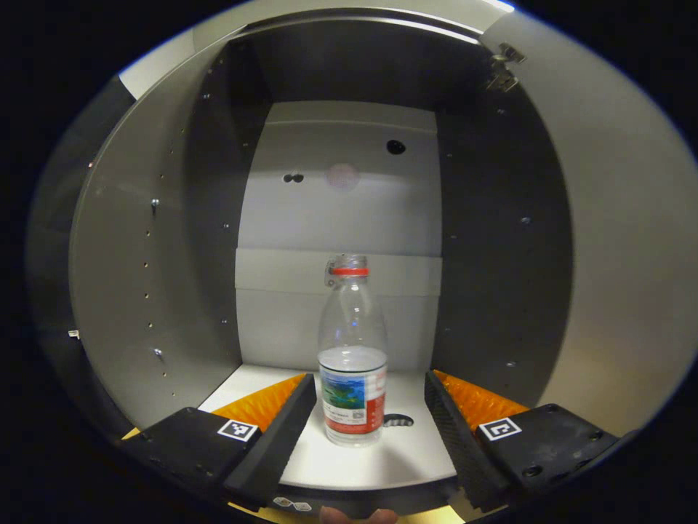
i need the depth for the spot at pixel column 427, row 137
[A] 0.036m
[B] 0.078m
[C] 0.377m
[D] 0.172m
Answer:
[C] 0.377m
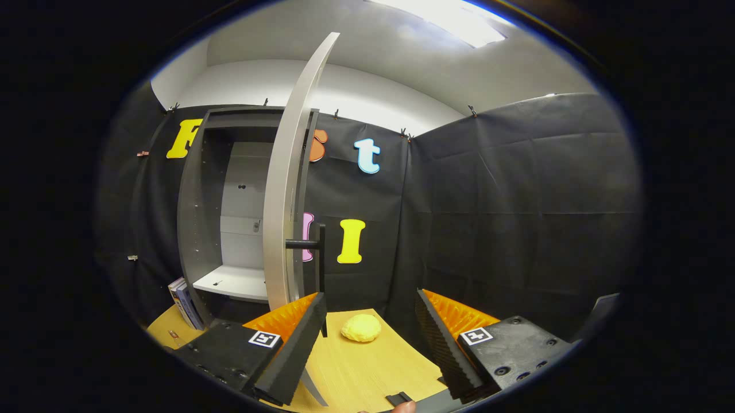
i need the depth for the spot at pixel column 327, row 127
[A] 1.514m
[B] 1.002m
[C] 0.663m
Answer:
[B] 1.002m
